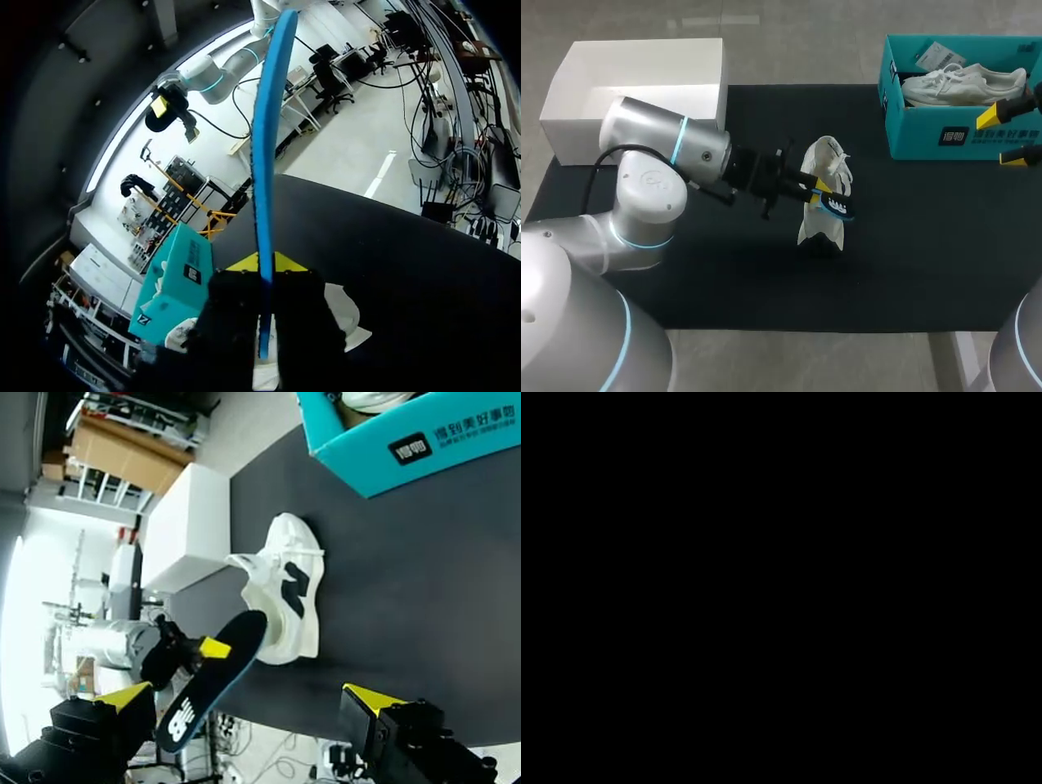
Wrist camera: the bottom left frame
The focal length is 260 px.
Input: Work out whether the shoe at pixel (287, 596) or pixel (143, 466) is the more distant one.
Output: Pixel (143, 466)
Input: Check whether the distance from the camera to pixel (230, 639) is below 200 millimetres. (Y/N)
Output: N
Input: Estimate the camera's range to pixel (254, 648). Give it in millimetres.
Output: 355 millimetres
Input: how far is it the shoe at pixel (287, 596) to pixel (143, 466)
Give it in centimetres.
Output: 356.0 centimetres
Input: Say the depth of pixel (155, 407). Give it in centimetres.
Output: 267.9 centimetres
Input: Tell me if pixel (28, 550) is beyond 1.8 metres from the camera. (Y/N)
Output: Y
